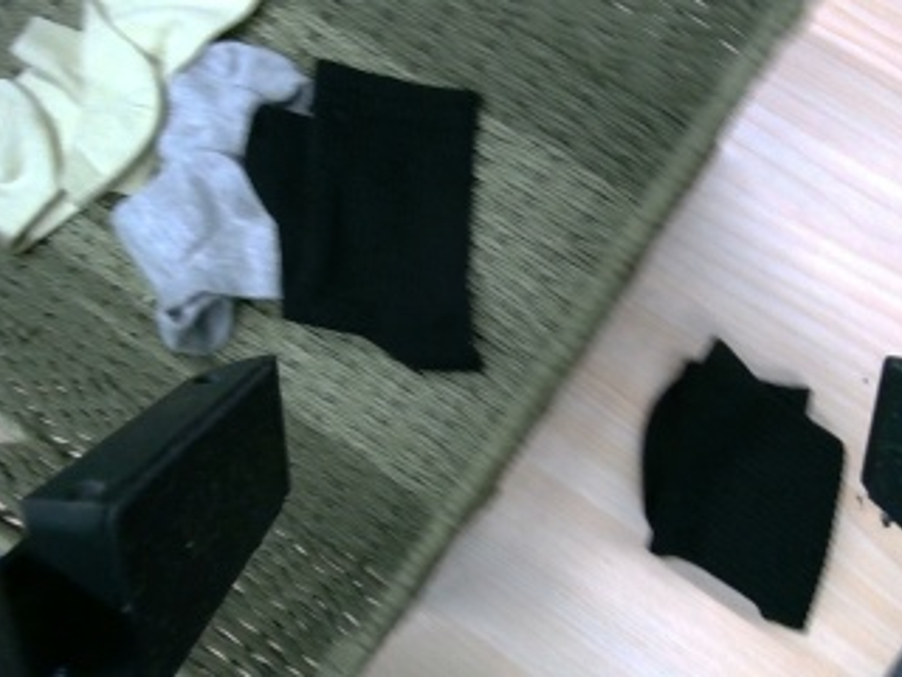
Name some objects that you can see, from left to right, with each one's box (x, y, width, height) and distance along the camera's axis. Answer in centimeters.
1. gray sock: [113, 42, 194, 311], 26.6 cm
2. black sock: [245, 62, 234, 308], 25.7 cm
3. black sock: [643, 341, 200, 288], 24.3 cm

